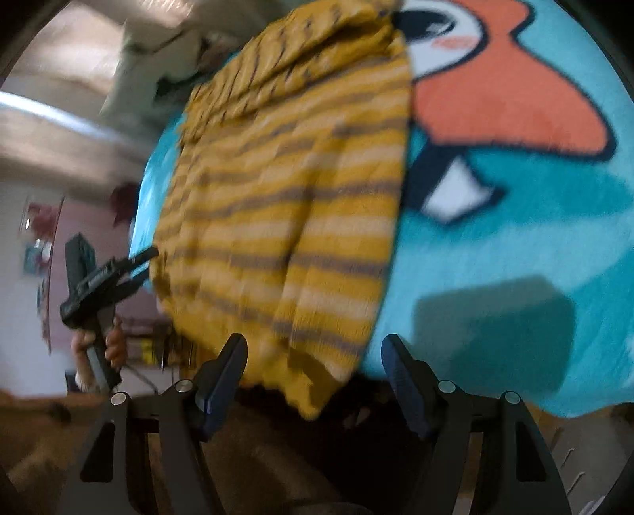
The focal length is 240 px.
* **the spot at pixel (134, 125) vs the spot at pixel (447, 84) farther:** the spot at pixel (134, 125)
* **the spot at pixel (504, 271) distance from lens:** 8.4 centimeters
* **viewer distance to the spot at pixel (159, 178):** 45.1 centimeters
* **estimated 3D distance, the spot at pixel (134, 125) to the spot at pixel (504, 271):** 91.4 centimeters
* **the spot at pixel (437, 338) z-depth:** 10.0 centimeters
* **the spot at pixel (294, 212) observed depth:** 15.0 centimeters
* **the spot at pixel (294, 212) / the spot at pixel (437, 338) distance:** 11.0 centimeters
